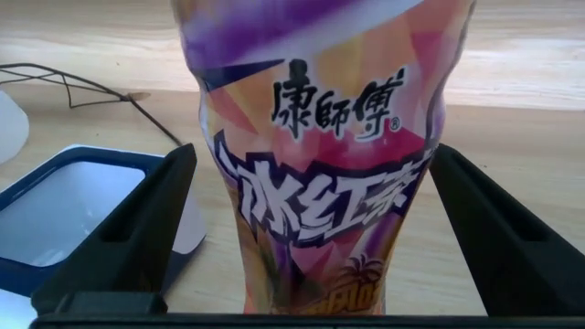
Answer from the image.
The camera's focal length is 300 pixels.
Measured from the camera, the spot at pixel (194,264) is 20.1 centimeters away.
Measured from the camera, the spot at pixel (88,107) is 46.6 centimeters away.
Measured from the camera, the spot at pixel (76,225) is 17.2 centimeters away.
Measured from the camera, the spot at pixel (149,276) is 7.9 centimeters away.
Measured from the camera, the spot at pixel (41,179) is 17.6 centimeters away.
